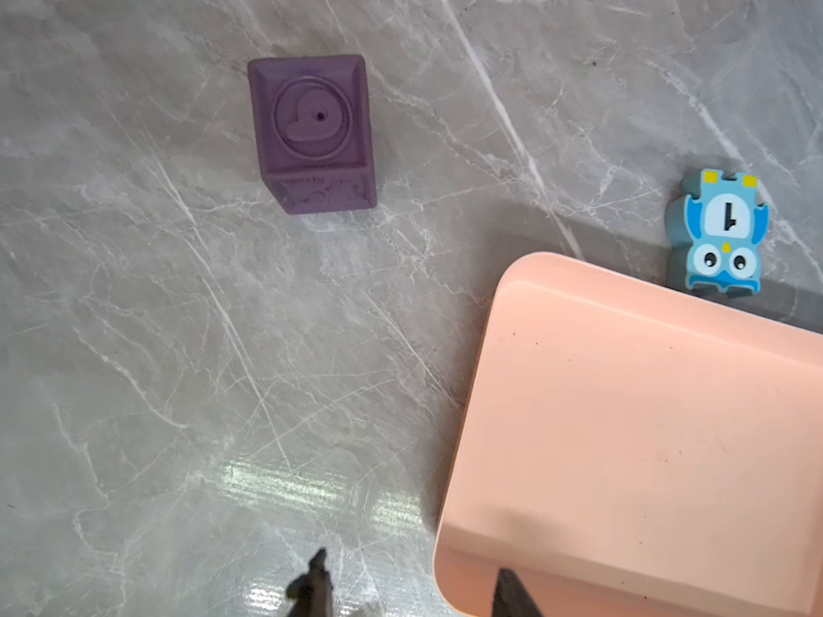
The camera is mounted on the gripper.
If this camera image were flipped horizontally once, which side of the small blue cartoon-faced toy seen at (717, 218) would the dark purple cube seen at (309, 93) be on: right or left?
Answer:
Right.
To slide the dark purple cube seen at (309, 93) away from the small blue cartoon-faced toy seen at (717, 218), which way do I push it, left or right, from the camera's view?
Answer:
Left.
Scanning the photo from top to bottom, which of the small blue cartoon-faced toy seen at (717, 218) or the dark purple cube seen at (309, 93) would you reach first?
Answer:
The dark purple cube.
